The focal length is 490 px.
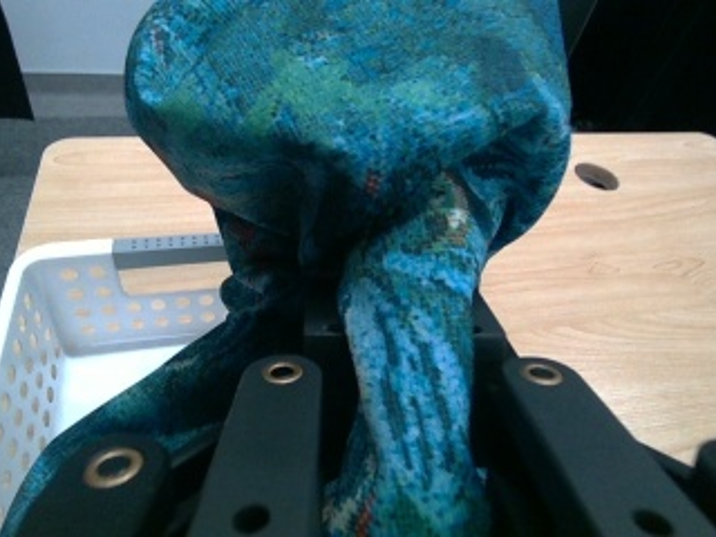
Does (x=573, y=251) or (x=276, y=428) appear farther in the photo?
(x=573, y=251)

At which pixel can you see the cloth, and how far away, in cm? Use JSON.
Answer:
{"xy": [372, 168], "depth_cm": 7.6}

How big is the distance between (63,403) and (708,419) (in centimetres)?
41.0

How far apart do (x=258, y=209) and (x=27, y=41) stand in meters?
1.820

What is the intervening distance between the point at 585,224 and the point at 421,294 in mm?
448

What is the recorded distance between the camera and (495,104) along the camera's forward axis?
0.077 metres

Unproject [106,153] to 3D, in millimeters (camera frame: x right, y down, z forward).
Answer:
(-227, -104, 429)

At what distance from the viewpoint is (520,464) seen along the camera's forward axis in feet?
0.217

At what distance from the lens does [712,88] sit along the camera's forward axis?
4.396 ft

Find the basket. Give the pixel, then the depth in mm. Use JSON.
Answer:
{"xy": [36, 336], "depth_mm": 245}

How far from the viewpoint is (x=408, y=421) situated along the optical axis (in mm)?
68

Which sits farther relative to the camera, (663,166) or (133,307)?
(663,166)

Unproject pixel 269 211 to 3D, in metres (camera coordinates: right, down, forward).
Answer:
(-0.017, -0.011, 0.092)

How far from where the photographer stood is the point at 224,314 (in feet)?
0.988

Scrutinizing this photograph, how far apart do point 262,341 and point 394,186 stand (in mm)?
50

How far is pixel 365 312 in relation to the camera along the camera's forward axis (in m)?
0.077

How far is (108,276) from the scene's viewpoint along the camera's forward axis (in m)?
0.262

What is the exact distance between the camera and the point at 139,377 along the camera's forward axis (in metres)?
0.284

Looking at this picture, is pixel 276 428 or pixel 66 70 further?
pixel 66 70
